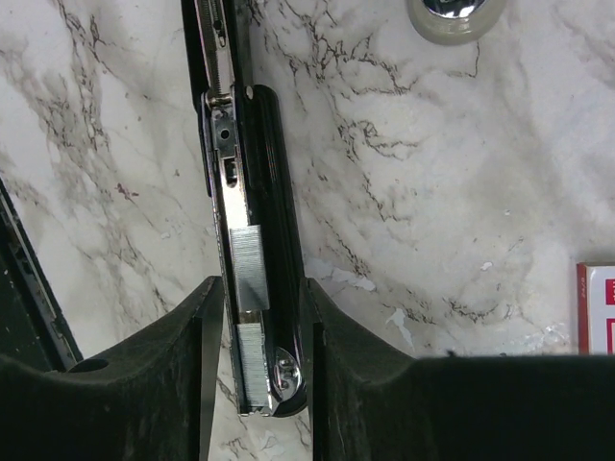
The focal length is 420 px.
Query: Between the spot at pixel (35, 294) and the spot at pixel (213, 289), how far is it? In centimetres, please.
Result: 18.2 cm
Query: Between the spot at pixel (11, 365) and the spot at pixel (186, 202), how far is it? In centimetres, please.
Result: 18.3 cm
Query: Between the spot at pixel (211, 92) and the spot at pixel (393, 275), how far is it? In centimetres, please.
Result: 11.2 cm
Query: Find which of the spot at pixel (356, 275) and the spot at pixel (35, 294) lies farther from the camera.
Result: the spot at pixel (35, 294)
